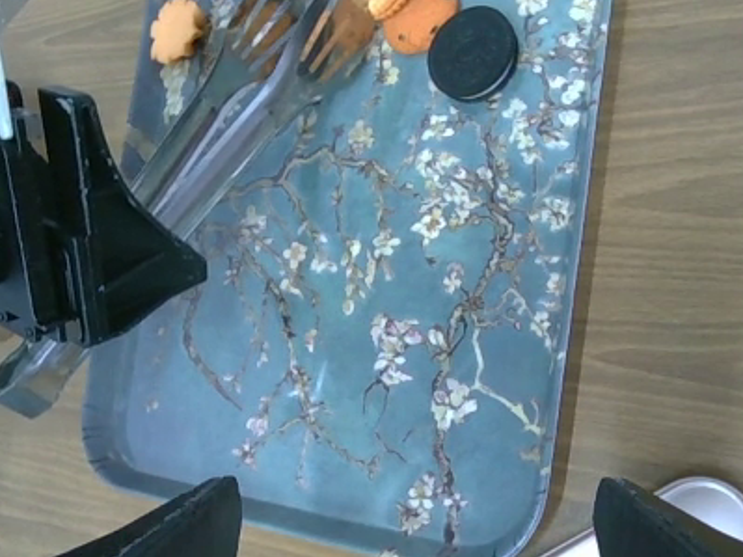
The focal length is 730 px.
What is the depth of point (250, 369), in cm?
42.0
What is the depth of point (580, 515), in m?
0.331
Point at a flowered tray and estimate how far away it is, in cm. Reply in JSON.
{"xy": [522, 308], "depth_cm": 34.9}
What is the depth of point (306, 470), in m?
0.397
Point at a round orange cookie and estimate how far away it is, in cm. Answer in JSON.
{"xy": [423, 17], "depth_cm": 37.9}
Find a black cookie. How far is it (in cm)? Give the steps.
Location: (470, 51)
Endpoints: (439, 89), (507, 20)
Span in pixels = √((507 - 439)² + (89 - 20)²) = 97 px
Physical span ≈ 4.6 cm
Depth = focal length × physical span / span in pixels = 730 × 4.6 / 97 = 34.6 cm
